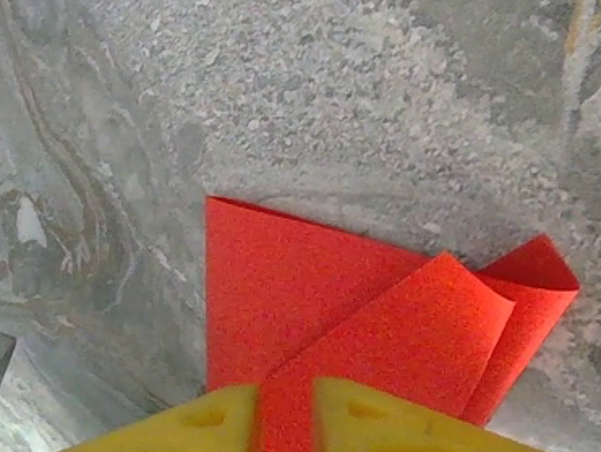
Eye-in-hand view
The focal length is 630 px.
Operator: Which would the camera see as farther away: the surface at (274, 167) or the surface at (528, 226)?
(a) the surface at (274, 167) (b) the surface at (528, 226)
Robot: (a)
Operator: What's the z-distance of the surface at (545, 29) from the camera?
(a) 3.8 inches (b) 26.0 inches (c) 7.3 inches (d) 13.8 inches
Robot: (a)
Operator: Is the separation between the surface at (566, 292) and the camera under 1.7 inches?
(a) No (b) Yes
Robot: (a)
Operator: depth of the surface at (426, 102)
(a) 2.4 inches (b) 4.5 inches
Robot: (b)
Operator: Looking at this photo, what's the depth of the surface at (430, 88)?
(a) 4.4 inches (b) 2.5 inches
Robot: (a)
Operator: What's the distance from my viewpoint to the surface at (598, 235)?
(a) 3.9 inches (b) 1.8 inches (c) 8.6 inches
Robot: (a)
Operator: If I drew a straight line from the surface at (598, 235) to the surface at (566, 292), how long would it be, in inches?
Robot: 0.4 inches
